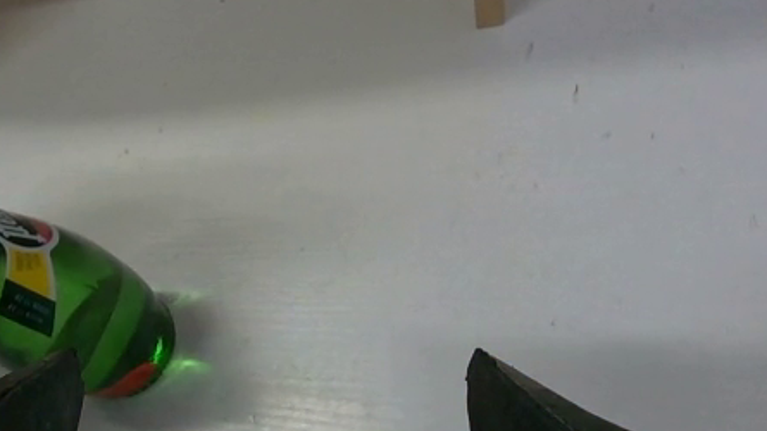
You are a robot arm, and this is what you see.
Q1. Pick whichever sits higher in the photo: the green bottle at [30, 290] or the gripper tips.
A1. the green bottle at [30, 290]

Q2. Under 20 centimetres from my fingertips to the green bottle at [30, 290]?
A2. yes

